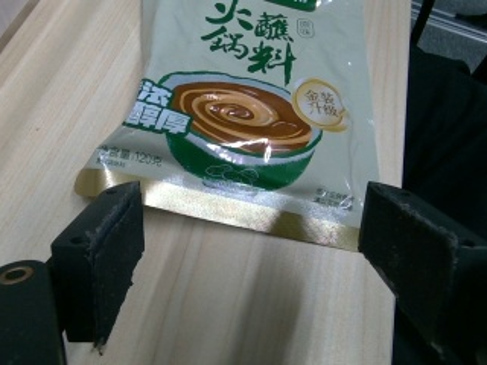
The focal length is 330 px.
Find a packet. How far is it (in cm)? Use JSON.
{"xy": [242, 140], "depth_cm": 13.1}
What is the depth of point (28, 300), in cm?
5.7
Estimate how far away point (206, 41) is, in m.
0.15
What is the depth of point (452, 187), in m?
0.23
